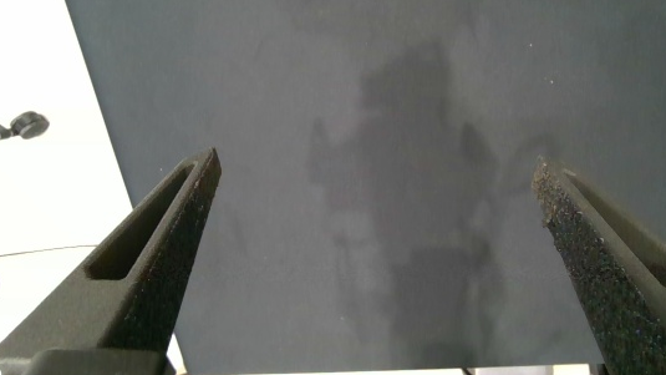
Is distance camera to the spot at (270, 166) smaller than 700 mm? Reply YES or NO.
YES

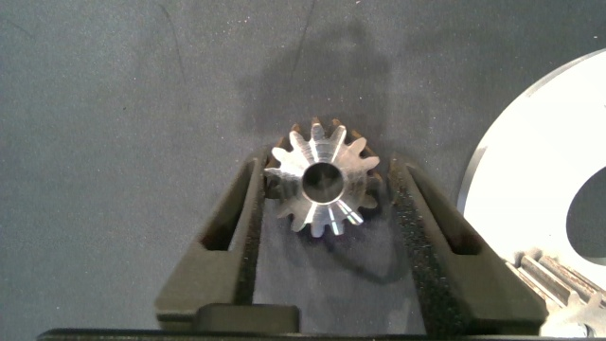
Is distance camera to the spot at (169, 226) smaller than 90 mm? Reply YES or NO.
NO

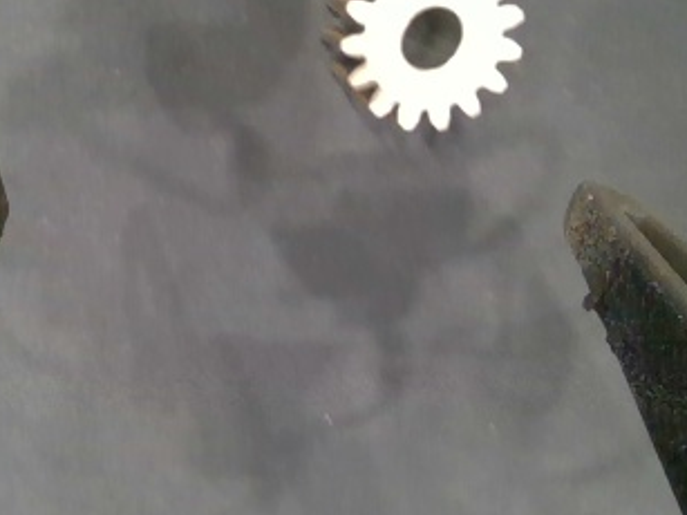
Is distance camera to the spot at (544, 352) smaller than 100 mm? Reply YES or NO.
NO

